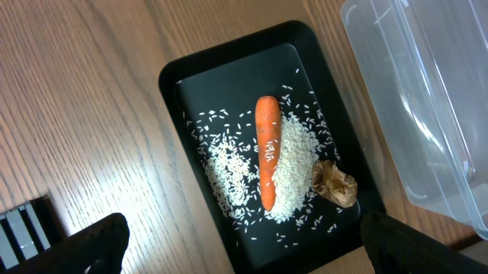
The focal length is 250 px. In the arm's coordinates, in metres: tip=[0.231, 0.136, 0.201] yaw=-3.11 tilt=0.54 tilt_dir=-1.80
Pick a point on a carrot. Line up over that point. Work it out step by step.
Carrot: pixel (268, 113)
Where the gripper would land: (218, 175)
Error right in the picture ≈ 0.055 m
Error up in the picture ≈ 0.074 m
Picture right, in the arm's axes = (cos(yaw), sin(yaw)) = (cos(-3.11), sin(-3.11)) = (-1.000, -0.032)
Picture up, in the arm's axes = (-sin(yaw), cos(yaw)) = (0.032, -1.000)
Move = error right × picture right + error up × picture up = 0.055 × (-1.000, -0.032) + 0.074 × (0.032, -1.000) = (-0.053, -0.076) m
New position = tip + move = (0.231, 0.136) + (-0.053, -0.076) = (0.178, 0.060) m
Length of the move = √((-0.053)² + (-0.076)²) = 0.093 m
Lined up already (within 0.02 m)? 0.093 ≥ 0.02, so no
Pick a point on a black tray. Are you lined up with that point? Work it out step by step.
Black tray: pixel (239, 71)
Where the gripper would land: (218, 175)
Error right in the picture ≈ 0.024 m
Error up in the picture ≈ 0.131 m
Picture right, in the arm's axes = (cos(yaw), sin(yaw)) = (cos(-3.11), sin(-3.11)) = (-1.000, -0.032)
Picture up, in the arm's axes = (-sin(yaw), cos(yaw)) = (0.032, -1.000)
Move = error right × picture right + error up × picture up = 0.024 × (-1.000, -0.032) + 0.131 × (0.032, -1.000) = (-0.020, -0.132) m
New position = tip + move = (0.231, 0.136) + (-0.020, -0.132) = (0.211, 0.004) m
Length of the move = √((-0.020)² + (-0.132)²) = 0.134 m
Lined up (within 0.02 m)? 0.134 ≥ 0.02, so no
